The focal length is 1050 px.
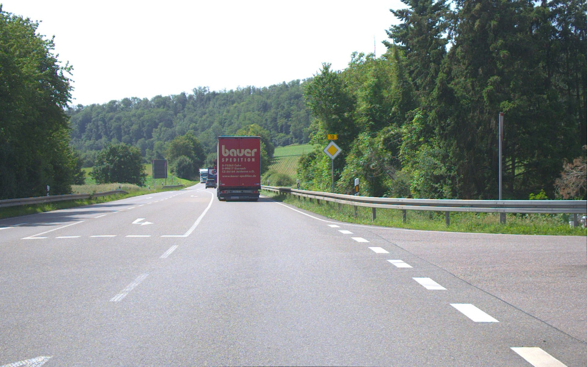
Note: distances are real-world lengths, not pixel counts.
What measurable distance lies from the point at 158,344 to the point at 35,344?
3.46ft

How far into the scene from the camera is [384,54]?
262ft

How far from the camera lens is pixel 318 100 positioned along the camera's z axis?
6935 centimetres

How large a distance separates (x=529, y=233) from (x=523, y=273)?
981cm

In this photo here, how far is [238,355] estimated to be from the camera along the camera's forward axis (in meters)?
8.46

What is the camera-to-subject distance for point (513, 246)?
20.6 metres

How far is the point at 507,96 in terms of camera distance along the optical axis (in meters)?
40.6

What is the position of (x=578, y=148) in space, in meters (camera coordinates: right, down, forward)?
(11.88, -1.27, 43.35)

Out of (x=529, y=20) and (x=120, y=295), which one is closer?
(x=120, y=295)

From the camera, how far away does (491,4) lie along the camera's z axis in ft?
138

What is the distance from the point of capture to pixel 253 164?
62.6 metres

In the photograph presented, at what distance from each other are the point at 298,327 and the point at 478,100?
3190 cm

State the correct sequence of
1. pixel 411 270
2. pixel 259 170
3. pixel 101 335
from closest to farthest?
pixel 101 335 → pixel 411 270 → pixel 259 170

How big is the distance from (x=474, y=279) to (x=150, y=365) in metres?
7.69

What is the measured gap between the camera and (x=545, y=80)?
156ft

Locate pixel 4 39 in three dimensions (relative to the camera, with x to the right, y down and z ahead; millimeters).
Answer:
(-12540, -6060, 45727)

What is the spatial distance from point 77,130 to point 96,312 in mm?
66884

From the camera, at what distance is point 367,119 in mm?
69222

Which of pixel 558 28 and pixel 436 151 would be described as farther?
pixel 558 28

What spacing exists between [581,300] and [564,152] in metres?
32.2

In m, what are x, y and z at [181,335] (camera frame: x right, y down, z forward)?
(-1.00, 1.40, 9.53)

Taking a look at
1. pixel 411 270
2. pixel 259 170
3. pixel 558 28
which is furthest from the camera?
pixel 259 170

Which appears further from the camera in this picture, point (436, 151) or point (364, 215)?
point (436, 151)
